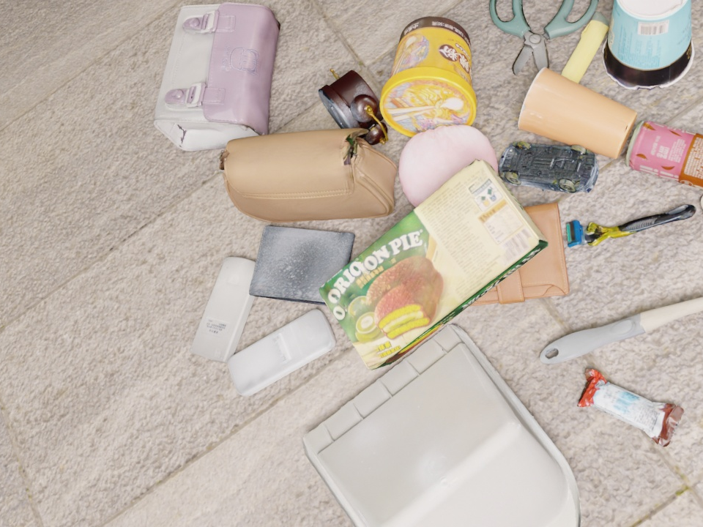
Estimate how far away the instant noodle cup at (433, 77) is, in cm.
84.5
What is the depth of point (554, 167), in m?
0.785
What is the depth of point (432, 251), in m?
0.710
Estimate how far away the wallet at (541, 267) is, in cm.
76.5
